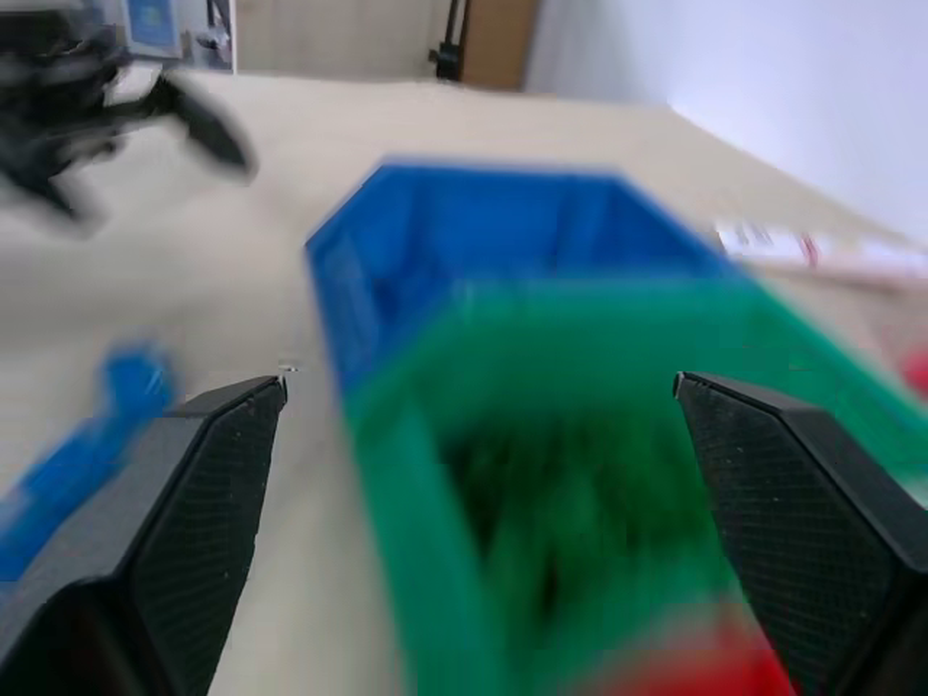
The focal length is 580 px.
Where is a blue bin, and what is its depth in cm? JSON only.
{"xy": [424, 231], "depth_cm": 30.0}
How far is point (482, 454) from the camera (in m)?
0.215
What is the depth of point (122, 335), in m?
0.265
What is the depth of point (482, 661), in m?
0.133
